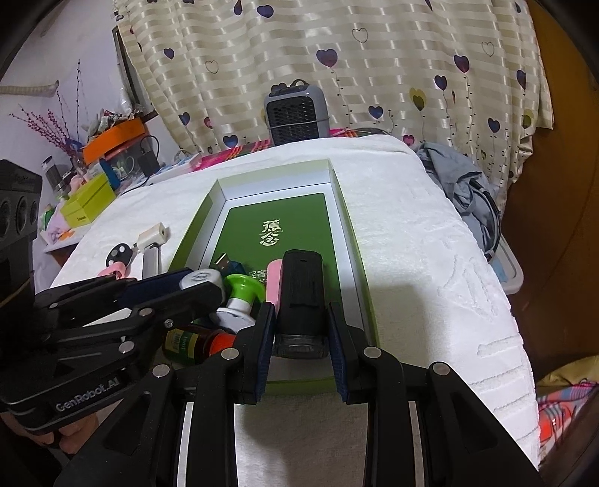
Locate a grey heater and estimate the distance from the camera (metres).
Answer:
(296,114), 0.355 metres

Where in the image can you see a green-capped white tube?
[240, 300]

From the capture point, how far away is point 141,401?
0.047 metres

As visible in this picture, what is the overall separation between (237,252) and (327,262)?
0.089 m

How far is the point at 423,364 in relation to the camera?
0.111 m

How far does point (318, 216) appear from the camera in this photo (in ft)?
0.765

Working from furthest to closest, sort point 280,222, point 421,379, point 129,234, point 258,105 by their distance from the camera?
point 258,105
point 129,234
point 280,222
point 421,379

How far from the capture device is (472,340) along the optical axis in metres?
0.110

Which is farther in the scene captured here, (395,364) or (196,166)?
(196,166)

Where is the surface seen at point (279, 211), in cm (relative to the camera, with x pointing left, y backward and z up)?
(2.1, -25.5, 4.5)

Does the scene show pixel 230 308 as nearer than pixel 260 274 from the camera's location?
Yes

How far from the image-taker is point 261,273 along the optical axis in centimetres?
19.1

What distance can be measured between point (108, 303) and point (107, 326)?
0.179 ft

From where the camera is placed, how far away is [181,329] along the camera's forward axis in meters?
0.126

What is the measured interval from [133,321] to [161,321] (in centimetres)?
1.6

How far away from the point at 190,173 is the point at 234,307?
425 mm

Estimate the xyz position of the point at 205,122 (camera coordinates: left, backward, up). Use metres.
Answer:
(0.325, -0.669, 0.451)

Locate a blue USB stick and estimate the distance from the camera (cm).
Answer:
(228,264), 17.1 cm

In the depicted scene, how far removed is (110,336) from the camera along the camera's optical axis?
0.069 metres

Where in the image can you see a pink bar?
(273, 277)

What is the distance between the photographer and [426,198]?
0.228 m
